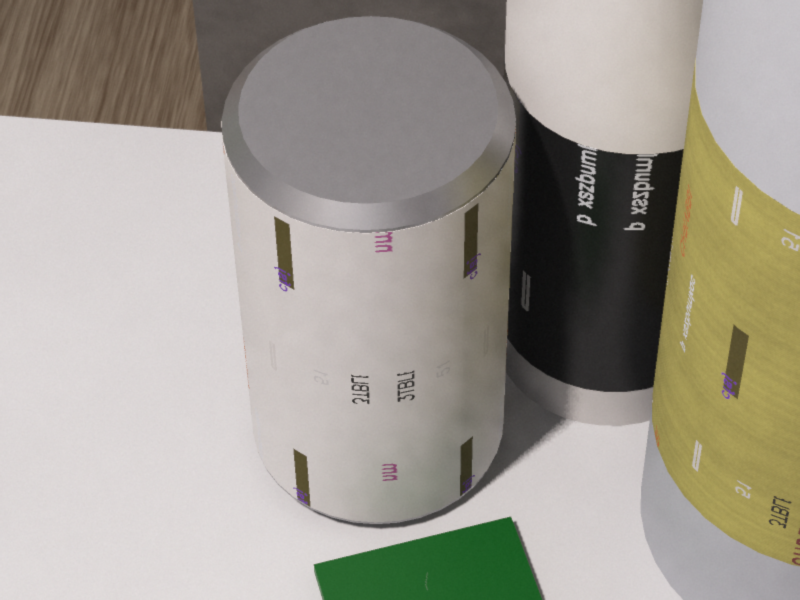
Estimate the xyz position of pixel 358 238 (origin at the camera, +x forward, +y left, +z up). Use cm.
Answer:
(48.3, 0.9, 1.3)

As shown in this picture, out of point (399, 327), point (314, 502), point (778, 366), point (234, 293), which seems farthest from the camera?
point (234, 293)

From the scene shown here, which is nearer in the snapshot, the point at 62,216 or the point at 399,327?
the point at 399,327

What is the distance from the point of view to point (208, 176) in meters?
0.651

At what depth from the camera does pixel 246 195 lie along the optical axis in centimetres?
49.2

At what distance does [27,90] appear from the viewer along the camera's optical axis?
195.4cm

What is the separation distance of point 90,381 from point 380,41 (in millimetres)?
146

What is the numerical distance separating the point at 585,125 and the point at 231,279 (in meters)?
0.152

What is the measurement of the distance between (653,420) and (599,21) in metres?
0.104

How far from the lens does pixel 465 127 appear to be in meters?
0.494

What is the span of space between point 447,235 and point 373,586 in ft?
0.362

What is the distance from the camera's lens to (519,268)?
56.4cm

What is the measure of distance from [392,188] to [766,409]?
94 millimetres

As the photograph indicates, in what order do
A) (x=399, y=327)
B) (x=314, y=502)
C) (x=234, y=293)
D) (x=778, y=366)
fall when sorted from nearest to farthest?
1. (x=778, y=366)
2. (x=399, y=327)
3. (x=314, y=502)
4. (x=234, y=293)

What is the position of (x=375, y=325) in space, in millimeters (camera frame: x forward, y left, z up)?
(506, 6, -6)

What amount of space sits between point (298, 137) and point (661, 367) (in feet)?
0.338

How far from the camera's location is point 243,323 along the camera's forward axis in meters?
0.544

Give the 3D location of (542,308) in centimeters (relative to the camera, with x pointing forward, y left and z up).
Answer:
(56.6, -3.6, -0.2)

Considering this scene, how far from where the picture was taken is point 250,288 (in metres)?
0.521

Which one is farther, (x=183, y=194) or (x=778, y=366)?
(x=183, y=194)

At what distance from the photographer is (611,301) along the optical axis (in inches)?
21.74

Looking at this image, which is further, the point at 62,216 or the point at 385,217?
the point at 62,216

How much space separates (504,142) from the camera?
0.494 metres
